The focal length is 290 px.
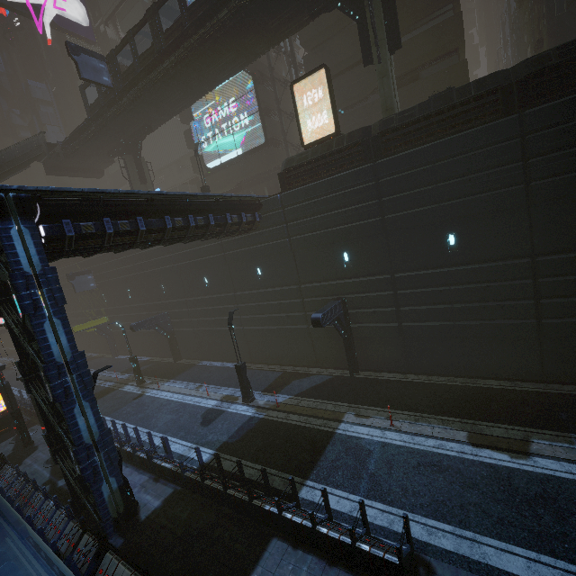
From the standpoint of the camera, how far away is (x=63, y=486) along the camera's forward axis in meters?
13.5

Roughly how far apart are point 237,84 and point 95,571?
118ft

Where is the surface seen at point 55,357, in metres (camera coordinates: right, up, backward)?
(-7.54, -2.26, -9.34)

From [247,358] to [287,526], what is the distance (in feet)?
49.8

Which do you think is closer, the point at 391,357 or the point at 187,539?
the point at 187,539

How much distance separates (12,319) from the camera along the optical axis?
32.9 feet

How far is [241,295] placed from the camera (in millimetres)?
22000

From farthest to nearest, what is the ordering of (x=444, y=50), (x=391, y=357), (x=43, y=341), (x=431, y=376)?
1. (x=444, y=50)
2. (x=391, y=357)
3. (x=431, y=376)
4. (x=43, y=341)

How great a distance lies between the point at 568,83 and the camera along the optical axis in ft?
36.5

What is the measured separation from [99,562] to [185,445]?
595cm

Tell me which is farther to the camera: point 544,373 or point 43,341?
point 544,373

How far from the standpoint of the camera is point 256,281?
69.4 feet

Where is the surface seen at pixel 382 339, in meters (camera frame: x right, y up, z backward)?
(5.62, -3.09, -17.20)

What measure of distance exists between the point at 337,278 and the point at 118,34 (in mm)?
54268

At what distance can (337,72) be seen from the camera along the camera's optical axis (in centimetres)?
2580

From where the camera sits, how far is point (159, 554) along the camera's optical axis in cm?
927

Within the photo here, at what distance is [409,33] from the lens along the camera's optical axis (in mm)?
22516

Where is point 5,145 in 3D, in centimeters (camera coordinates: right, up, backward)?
(-7121, 3600, -7269)

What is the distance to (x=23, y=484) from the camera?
42.8ft

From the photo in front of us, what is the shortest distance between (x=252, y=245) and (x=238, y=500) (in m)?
14.7

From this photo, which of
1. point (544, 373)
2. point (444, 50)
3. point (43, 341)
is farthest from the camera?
point (444, 50)

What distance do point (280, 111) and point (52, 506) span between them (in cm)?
3255

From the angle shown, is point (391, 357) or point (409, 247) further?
point (391, 357)
